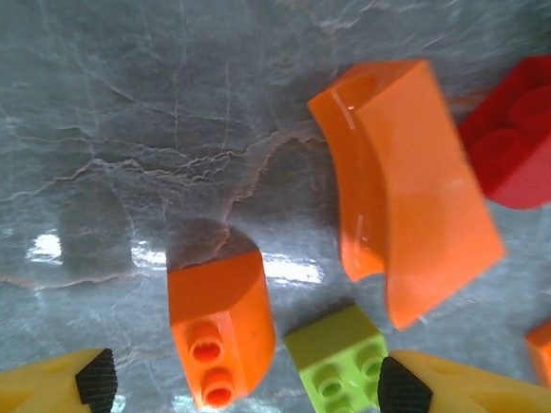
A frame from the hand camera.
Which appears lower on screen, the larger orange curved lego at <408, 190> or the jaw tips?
the jaw tips

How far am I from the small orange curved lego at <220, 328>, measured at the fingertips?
approx. 0.012 meters

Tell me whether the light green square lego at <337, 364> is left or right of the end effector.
right

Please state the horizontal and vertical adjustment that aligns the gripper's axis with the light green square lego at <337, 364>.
0.031 meters right, 0.024 meters down

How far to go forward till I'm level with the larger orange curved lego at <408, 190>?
approx. 0.018 meters

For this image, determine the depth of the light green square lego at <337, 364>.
approx. 0.126 meters

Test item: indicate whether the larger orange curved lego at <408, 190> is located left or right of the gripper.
right

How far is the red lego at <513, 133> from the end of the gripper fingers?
approx. 0.098 meters

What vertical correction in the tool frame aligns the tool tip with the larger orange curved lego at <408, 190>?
0.041 meters up

